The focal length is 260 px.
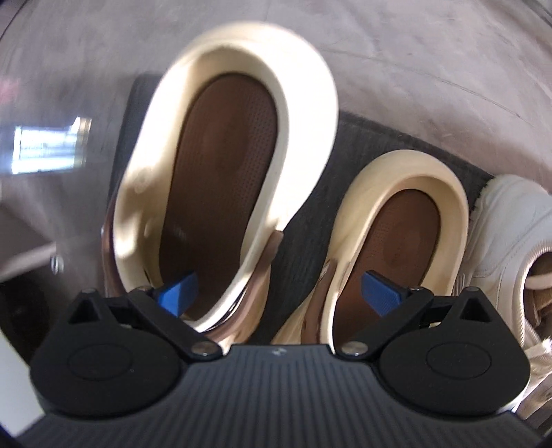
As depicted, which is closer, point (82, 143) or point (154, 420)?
point (154, 420)

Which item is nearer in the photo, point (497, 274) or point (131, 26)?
point (497, 274)

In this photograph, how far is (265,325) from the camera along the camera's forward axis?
0.234 meters

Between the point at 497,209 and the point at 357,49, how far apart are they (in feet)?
0.587

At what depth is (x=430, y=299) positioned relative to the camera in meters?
0.079

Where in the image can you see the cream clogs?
(228, 161)

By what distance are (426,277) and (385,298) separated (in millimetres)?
94

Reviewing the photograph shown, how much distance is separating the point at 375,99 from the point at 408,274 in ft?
0.458

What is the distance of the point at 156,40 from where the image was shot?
0.695 ft

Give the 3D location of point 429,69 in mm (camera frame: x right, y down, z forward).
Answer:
(131, -133, 169)

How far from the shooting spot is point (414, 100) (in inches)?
6.88

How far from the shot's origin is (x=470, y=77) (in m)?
0.161

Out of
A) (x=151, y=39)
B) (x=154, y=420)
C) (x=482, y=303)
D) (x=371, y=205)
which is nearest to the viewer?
(x=154, y=420)

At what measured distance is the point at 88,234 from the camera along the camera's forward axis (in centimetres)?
26.3

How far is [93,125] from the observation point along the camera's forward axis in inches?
9.50

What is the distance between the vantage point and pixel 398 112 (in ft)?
0.585

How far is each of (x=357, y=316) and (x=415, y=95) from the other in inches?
7.14

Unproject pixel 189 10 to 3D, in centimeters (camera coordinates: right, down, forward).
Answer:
(-10.1, -23.1, 19.9)
